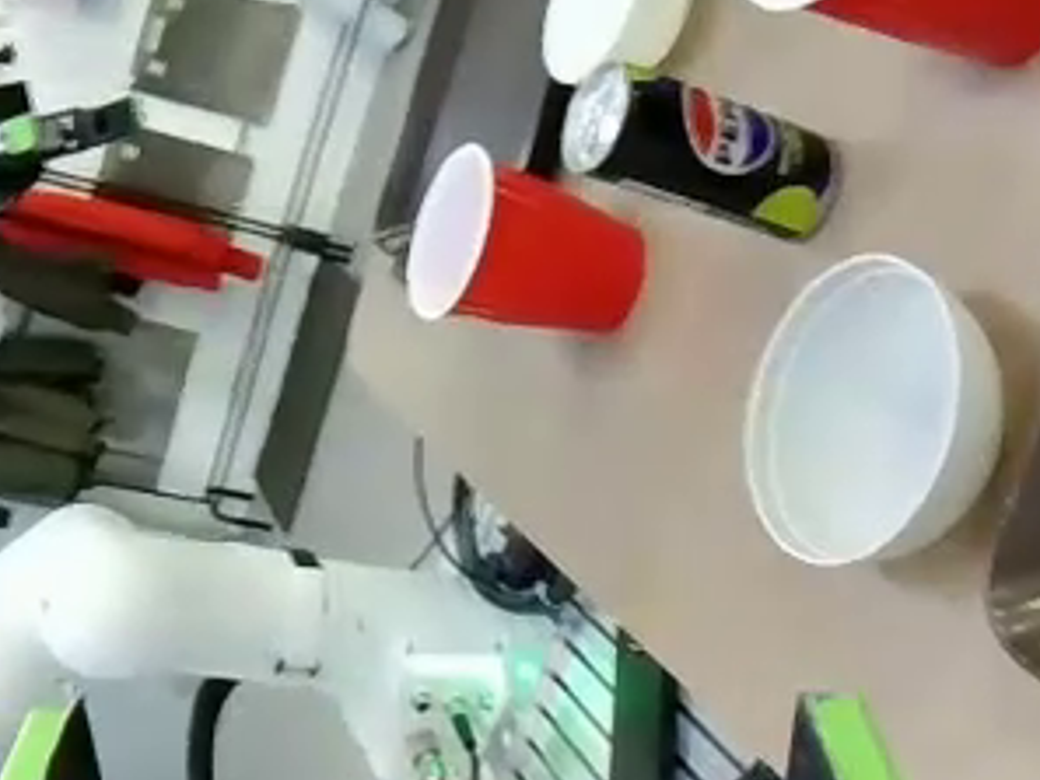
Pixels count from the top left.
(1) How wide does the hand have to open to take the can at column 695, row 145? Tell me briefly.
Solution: The can at column 695, row 145 is approximately 4.6 centimetres in width.
